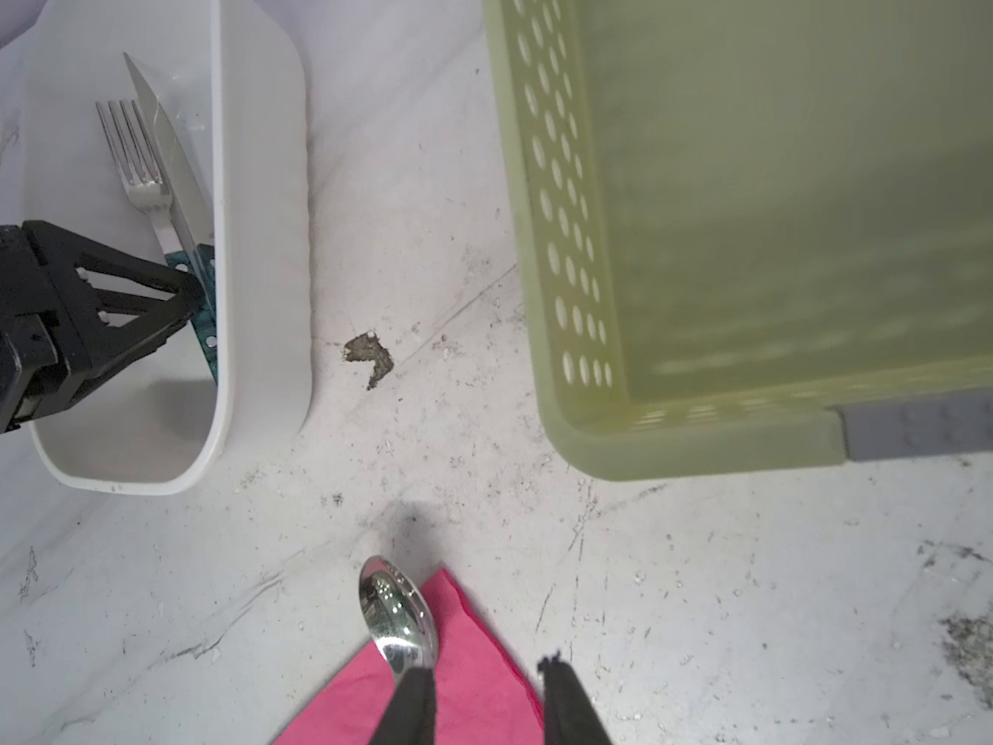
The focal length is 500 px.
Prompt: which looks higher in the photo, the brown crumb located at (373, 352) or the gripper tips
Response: In the photo, the brown crumb located at (373, 352) appears higher than the gripper tips.

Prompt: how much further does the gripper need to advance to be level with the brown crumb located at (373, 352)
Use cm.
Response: 17.9 centimeters.

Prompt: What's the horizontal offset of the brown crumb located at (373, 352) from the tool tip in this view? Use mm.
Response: Around 53 millimeters left.

